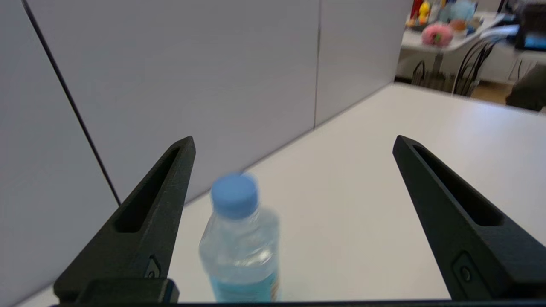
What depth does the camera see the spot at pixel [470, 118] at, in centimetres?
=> 64.1 centimetres
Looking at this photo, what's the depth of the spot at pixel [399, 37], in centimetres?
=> 77.8 centimetres
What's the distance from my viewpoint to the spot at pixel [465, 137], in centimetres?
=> 57.1 centimetres
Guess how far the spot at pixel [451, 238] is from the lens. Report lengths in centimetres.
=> 8.3 centimetres
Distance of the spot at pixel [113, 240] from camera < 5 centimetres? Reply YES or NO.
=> NO
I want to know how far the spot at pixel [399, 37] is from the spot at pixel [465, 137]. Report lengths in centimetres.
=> 36.7 centimetres
